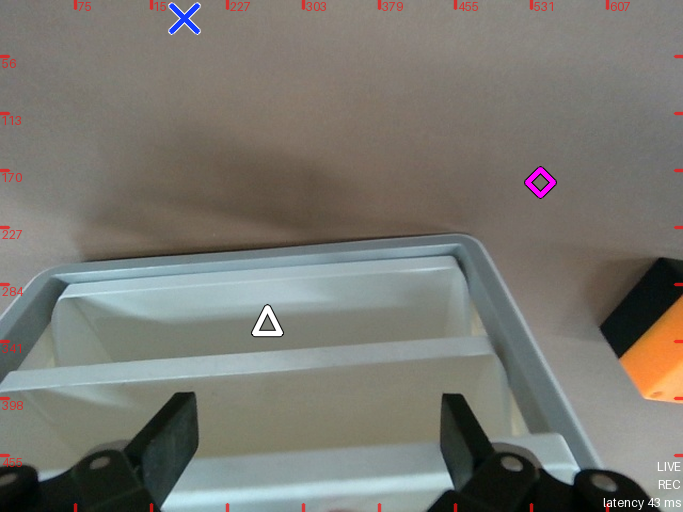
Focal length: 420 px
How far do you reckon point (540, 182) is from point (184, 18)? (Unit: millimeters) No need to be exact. 212 mm
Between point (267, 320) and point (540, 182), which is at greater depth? Point (267, 320)
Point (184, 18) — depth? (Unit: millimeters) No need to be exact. 191 mm
